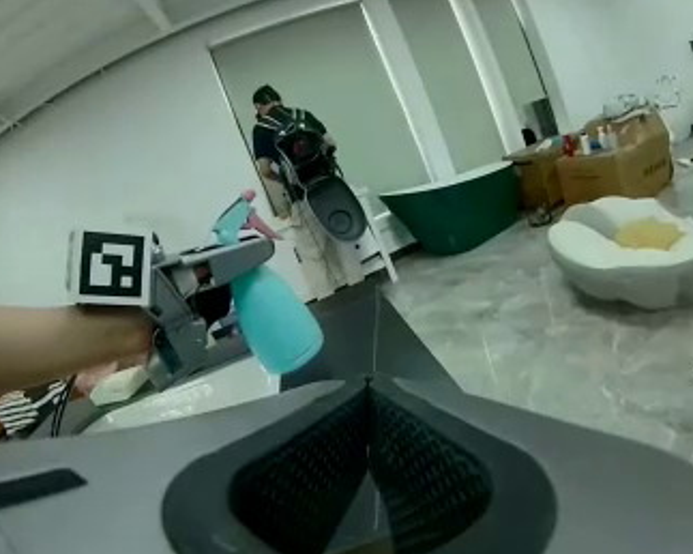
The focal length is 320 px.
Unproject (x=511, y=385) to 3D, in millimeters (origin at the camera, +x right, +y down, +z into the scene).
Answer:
(638, 444, 1186)

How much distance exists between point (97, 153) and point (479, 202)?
11.269ft

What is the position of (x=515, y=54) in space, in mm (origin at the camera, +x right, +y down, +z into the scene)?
(1933, -2470, 2848)

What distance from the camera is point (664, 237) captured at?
1.138m

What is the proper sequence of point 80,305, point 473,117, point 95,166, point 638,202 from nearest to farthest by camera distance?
point 80,305, point 638,202, point 95,166, point 473,117

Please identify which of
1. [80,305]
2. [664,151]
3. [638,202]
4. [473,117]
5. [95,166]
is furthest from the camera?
[473,117]

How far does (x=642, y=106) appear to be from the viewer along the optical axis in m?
1.696

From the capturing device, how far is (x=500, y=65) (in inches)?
112.50

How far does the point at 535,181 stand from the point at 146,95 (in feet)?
11.700

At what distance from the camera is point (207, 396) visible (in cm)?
50.5

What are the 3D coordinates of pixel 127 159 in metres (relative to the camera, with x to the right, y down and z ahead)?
(-2.005, -0.985, 2.519)

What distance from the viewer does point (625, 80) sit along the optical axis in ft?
9.477

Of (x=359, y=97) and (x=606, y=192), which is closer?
(x=606, y=192)

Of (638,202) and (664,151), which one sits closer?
(638,202)

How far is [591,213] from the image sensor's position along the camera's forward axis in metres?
1.499

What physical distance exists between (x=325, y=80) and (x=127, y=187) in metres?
2.089

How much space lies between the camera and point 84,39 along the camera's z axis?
6.186 ft

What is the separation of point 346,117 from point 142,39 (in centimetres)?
199.2

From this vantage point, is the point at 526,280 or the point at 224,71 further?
the point at 224,71

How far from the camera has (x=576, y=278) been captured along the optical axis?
1.287m

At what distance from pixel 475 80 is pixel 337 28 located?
5.043 ft

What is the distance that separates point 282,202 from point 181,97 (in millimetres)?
1344

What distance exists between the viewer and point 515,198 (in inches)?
103.73
